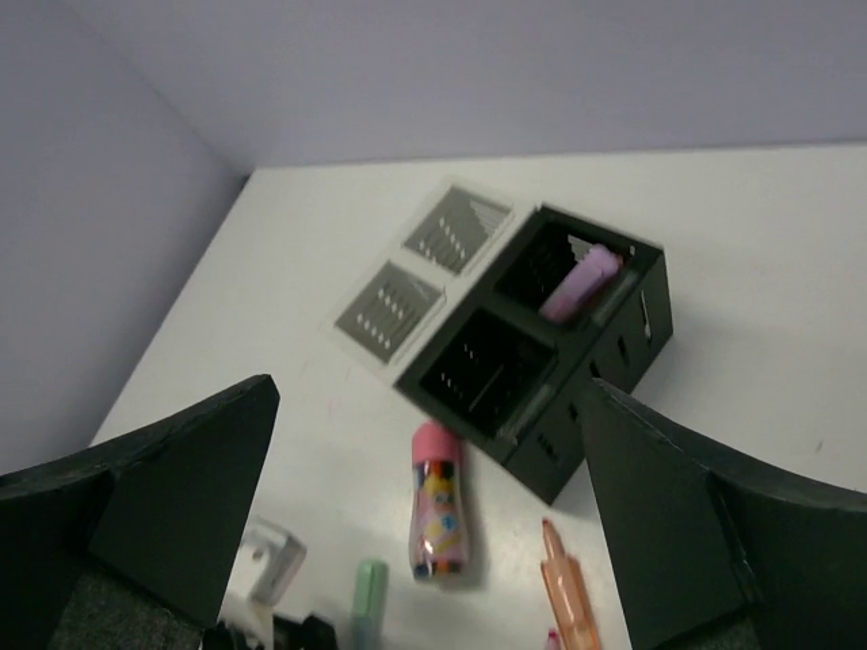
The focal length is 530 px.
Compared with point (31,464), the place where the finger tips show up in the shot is higher.
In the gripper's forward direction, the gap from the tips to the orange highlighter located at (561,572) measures 3.1 cm.
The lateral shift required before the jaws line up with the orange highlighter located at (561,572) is 9.3 cm right.
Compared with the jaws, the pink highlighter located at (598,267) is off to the right.
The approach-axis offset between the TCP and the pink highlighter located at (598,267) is 18.8 cm.
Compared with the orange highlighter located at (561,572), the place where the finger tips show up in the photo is higher.
